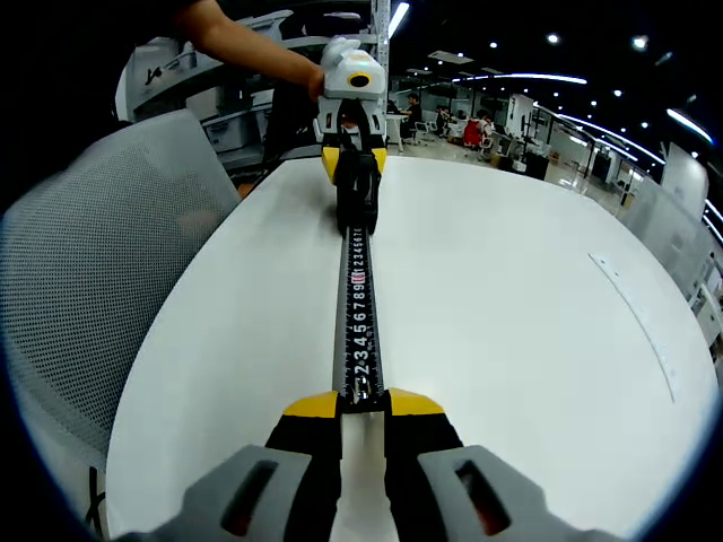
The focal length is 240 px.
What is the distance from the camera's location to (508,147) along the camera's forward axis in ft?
11.090

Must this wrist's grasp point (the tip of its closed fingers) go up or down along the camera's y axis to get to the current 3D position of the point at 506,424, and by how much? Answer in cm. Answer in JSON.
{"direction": "down", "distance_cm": 3.1}

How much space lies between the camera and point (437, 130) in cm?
453.8

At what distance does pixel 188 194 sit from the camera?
25.0 centimetres

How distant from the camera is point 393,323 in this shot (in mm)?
176

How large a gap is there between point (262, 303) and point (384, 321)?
0.334ft

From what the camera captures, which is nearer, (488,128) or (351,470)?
(351,470)

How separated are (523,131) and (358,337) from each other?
5488 mm

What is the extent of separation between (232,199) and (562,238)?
561mm

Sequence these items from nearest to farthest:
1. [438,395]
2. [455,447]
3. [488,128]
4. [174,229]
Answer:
1. [455,447]
2. [438,395]
3. [174,229]
4. [488,128]

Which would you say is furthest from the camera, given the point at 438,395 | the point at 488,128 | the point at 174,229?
the point at 488,128

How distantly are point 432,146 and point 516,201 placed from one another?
460.2 cm

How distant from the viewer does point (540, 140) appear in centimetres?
363.0

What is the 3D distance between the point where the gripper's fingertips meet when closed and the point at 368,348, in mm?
25

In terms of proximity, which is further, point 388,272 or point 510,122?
point 510,122

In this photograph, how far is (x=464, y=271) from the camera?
0.732ft

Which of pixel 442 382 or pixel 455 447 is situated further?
pixel 442 382

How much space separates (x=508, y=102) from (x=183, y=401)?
6.788 meters

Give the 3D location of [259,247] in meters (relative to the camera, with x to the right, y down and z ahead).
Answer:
(-0.120, -0.035, 0.248)

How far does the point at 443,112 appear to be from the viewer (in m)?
4.296

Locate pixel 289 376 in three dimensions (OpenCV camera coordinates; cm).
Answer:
(-5.0, 6.3, 14.0)

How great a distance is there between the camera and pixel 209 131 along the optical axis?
106.9cm

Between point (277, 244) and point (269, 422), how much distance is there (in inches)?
7.44

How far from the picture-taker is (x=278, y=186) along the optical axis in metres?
0.399

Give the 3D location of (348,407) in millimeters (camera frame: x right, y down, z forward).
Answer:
(-9, 67, 112)

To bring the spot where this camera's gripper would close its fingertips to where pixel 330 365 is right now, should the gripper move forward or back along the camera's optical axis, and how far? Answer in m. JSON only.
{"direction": "forward", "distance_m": 0.023}

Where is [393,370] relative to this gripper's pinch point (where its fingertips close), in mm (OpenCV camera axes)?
(14, -2, 21)
